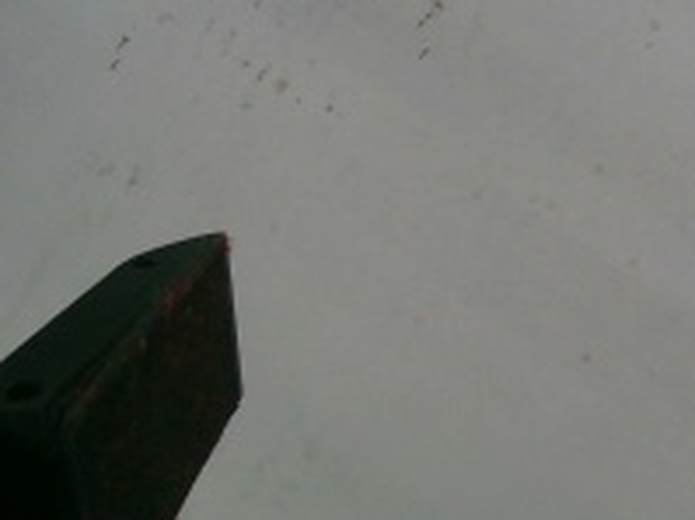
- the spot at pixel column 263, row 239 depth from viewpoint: 27.9cm
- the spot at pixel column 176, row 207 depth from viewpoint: 29.4cm
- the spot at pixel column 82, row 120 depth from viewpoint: 31.8cm
